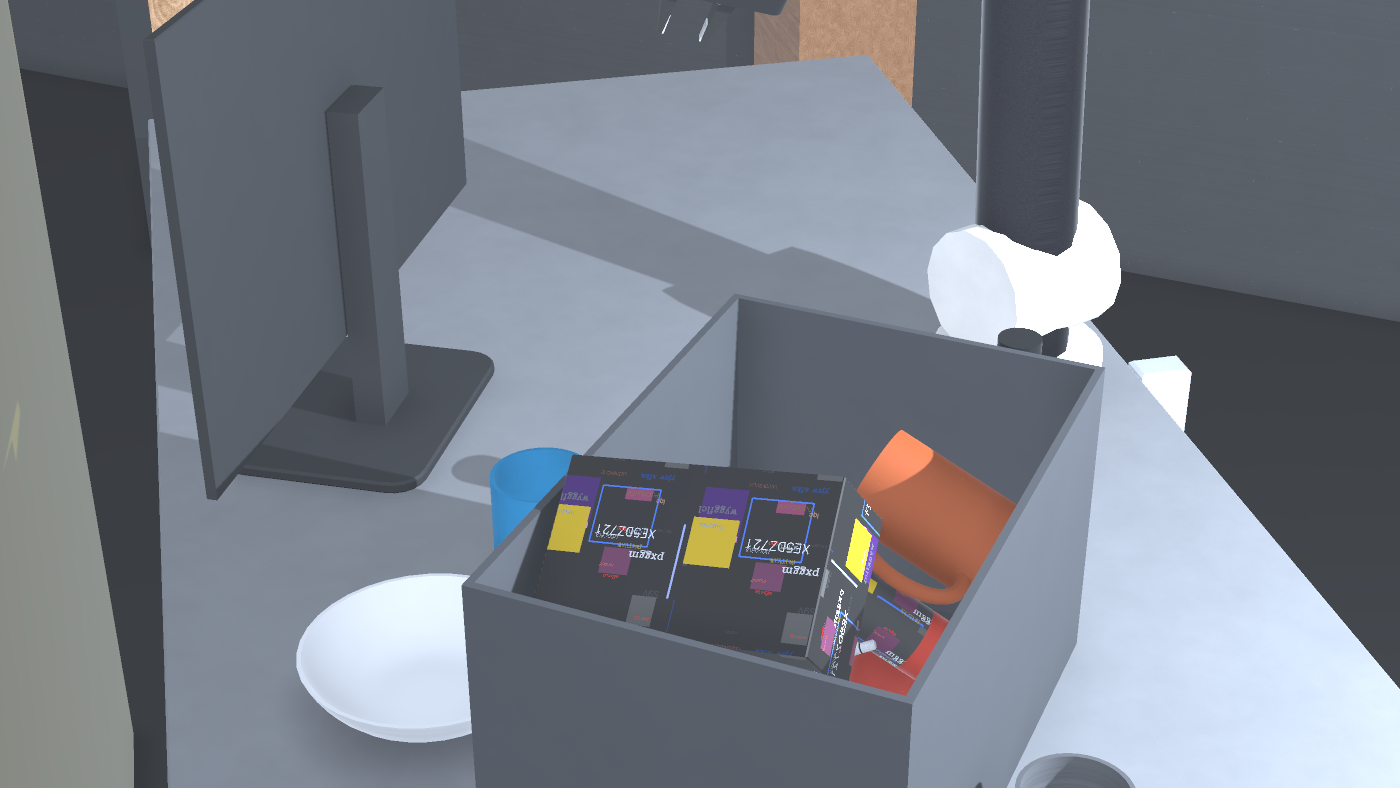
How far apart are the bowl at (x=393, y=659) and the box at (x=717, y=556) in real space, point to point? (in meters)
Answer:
0.37
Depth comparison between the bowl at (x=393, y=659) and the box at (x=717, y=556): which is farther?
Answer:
bowl
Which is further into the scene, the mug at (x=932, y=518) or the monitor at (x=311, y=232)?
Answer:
monitor
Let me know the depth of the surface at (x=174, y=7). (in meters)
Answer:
3.13
